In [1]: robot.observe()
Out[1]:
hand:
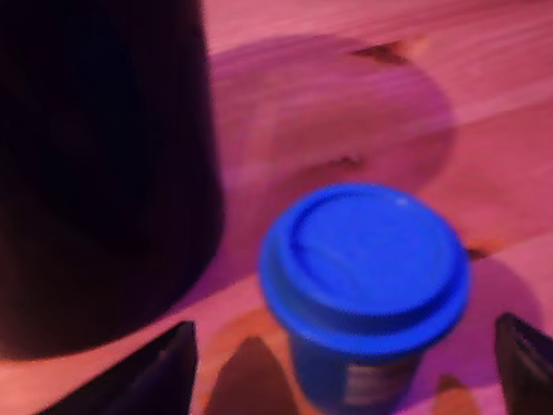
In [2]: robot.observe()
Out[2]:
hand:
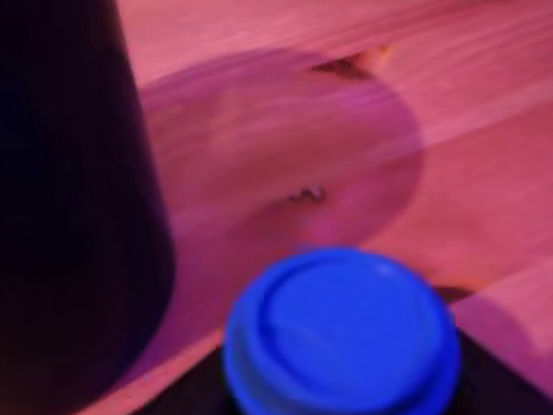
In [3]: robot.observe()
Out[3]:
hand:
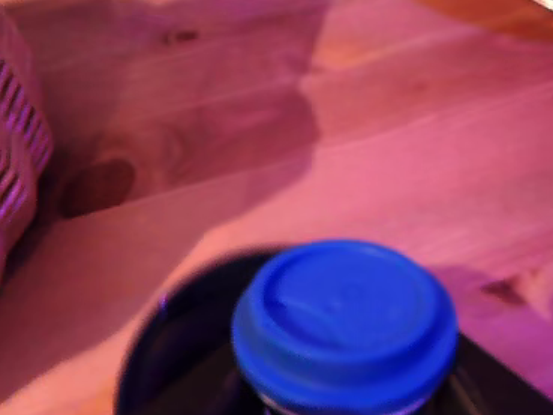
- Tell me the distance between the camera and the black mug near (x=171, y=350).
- The depth at the black mug near (x=171, y=350) is 0.196 meters.
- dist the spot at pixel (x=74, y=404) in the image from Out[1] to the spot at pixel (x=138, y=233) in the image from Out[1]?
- The Euclidean distance from the spot at pixel (x=74, y=404) in the image from Out[1] to the spot at pixel (x=138, y=233) in the image from Out[1] measures 0.042 meters.
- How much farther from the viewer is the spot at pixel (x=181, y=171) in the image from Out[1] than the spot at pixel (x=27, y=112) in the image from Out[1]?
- How much farther the spot at pixel (x=181, y=171) in the image from Out[1] is than the spot at pixel (x=27, y=112) in the image from Out[1] from the camera: 0.033 meters.
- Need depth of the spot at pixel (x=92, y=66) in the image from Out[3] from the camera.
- Seen from the camera, the spot at pixel (x=92, y=66) in the image from Out[3] lies at a depth of 0.369 meters.
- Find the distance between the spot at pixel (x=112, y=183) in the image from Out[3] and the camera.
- The depth at the spot at pixel (x=112, y=183) in the image from Out[3] is 0.327 meters.
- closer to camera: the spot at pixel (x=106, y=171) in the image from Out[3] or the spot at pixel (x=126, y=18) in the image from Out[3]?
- Out of the spot at pixel (x=106, y=171) in the image from Out[3] and the spot at pixel (x=126, y=18) in the image from Out[3], closest to the camera is the spot at pixel (x=106, y=171) in the image from Out[3].
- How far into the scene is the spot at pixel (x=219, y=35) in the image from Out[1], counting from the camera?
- Along the camera's viewing axis, the spot at pixel (x=219, y=35) in the image from Out[1] is 0.235 meters out.
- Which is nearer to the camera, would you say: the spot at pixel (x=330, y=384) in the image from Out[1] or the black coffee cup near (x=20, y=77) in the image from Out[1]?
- Looking at the spot at pixel (x=330, y=384) in the image from Out[1] and the black coffee cup near (x=20, y=77) in the image from Out[1], what sits nearer the lens is the black coffee cup near (x=20, y=77) in the image from Out[1].
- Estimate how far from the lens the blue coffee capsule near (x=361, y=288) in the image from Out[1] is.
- The camera sees the blue coffee capsule near (x=361, y=288) in the image from Out[1] at a depth of 0.109 meters.
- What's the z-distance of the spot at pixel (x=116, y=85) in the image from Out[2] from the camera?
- The spot at pixel (x=116, y=85) in the image from Out[2] lies at roughly 0.112 meters from the camera.
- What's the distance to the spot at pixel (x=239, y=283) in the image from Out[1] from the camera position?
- The camera's distance to the spot at pixel (x=239, y=283) in the image from Out[1] comes out to 0.163 meters.
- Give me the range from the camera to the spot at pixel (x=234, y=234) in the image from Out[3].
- In camera coordinates, the spot at pixel (x=234, y=234) in the image from Out[3] has a depth of 0.310 meters.
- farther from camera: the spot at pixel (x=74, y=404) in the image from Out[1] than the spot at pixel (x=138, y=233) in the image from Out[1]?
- No
